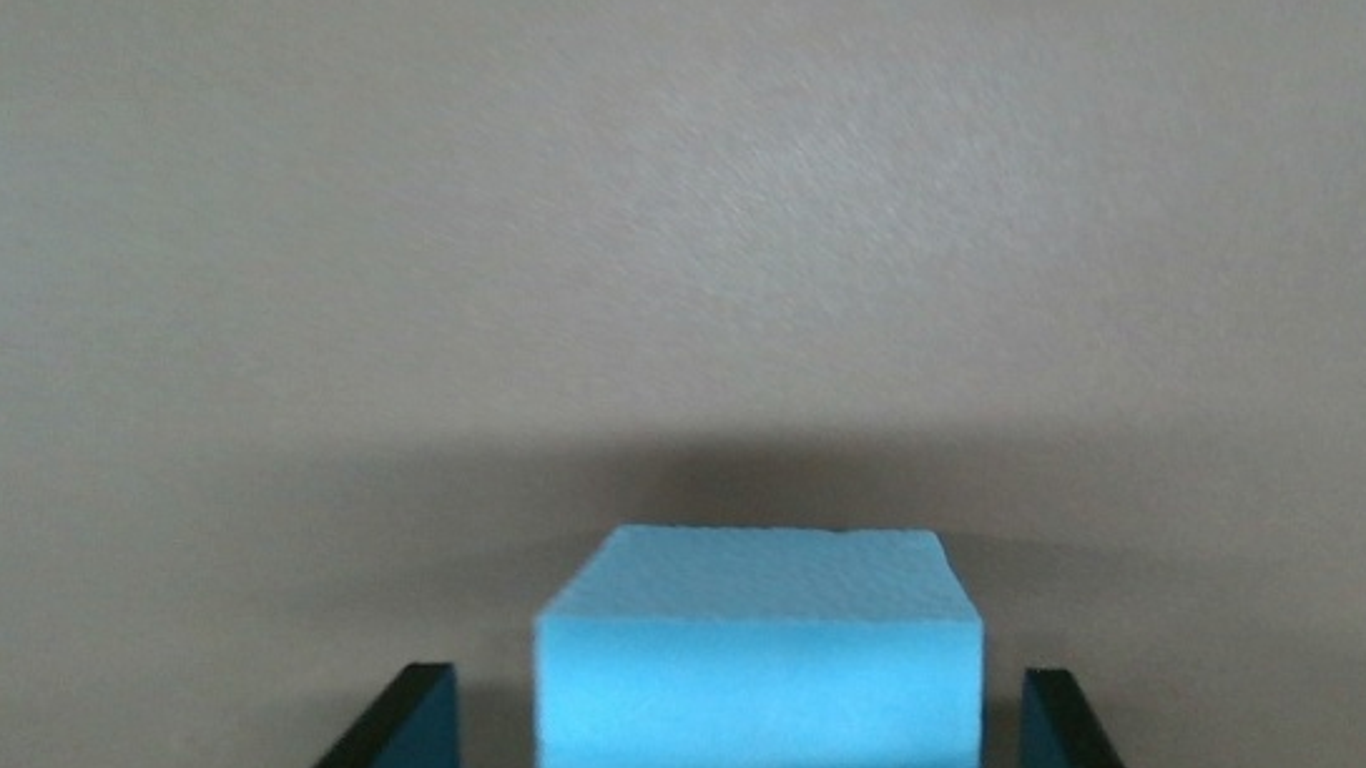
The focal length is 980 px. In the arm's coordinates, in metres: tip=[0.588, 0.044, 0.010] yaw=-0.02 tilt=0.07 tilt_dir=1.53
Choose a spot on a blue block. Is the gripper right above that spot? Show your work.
Blue block: pixel (752, 726)
Where the gripper would land: (742, 689)
Offset right in the picture: about 0.005 m
Offset up in the picture: about 0.014 m (as if seen from straight overhead; perspective puts the point's pixel below the landing spot)
Picture right, in the arm's axes = (cos(yaw), sin(yaw)) = (cos(-0.02), sin(-0.02)) = (1.000, -0.020)
Picture up, in the arm's axes = (-sin(yaw), cos(yaw)) = (0.020, 1.000)
Move = offset right * picture right + offset up * picture up = 0.005 * (1.000, -0.020) + 0.014 * (0.020, 1.000) = (0.005, 0.014) m
New position = tip + move = (0.588, 0.044) + (0.005, 0.014) = (0.593, 0.058) m
Length of the move = sqrt(0.005^2 + 0.014^2) = 0.015 m
Lined up (within 0.02 m)? 0.015 < 0.02, so yes
